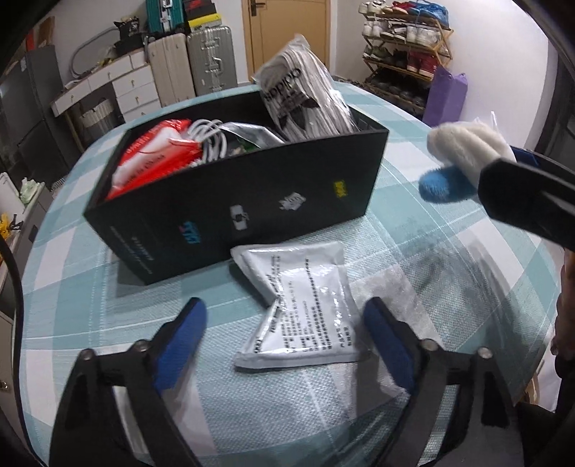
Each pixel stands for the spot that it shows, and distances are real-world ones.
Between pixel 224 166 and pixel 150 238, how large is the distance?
0.06 metres

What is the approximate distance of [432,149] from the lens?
0.196 feet

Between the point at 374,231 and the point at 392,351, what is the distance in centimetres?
10.1

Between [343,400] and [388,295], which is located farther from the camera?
[388,295]

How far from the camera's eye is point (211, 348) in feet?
0.36

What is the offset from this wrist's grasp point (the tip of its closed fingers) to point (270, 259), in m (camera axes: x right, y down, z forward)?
(-0.009, -0.023, 0.001)

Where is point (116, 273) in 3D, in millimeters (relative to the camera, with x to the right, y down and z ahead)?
(-139, 28, 139)

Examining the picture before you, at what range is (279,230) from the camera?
14.3cm

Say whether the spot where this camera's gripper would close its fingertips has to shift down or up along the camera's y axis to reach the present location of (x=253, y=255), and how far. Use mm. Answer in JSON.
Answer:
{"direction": "up", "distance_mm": 25}

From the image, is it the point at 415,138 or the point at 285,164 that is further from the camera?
the point at 415,138

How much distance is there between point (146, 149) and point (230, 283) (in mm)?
95

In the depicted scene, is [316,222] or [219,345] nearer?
[219,345]

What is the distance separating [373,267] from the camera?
0.14 meters

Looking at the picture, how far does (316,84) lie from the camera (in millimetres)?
130

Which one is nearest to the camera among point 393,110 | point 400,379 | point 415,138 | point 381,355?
point 400,379

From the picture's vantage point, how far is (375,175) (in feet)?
0.45

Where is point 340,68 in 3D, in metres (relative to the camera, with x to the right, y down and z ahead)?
(0.606, -1.901, 1.857)

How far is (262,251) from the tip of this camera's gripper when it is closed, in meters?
0.03

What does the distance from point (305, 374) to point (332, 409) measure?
25mm

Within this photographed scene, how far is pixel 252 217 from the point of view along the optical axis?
12.5cm

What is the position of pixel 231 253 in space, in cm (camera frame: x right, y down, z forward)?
(-3.5, 0.9, 13.8)

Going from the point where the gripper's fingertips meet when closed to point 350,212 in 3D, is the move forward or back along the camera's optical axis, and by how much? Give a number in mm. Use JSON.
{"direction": "forward", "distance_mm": 27}

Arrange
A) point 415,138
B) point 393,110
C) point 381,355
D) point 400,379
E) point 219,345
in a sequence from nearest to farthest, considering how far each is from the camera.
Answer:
1. point 400,379
2. point 381,355
3. point 219,345
4. point 415,138
5. point 393,110

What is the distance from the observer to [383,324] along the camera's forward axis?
0.09 metres

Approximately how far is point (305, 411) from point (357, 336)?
50 millimetres

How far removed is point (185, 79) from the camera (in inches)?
49.44

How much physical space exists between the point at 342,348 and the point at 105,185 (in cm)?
16.5
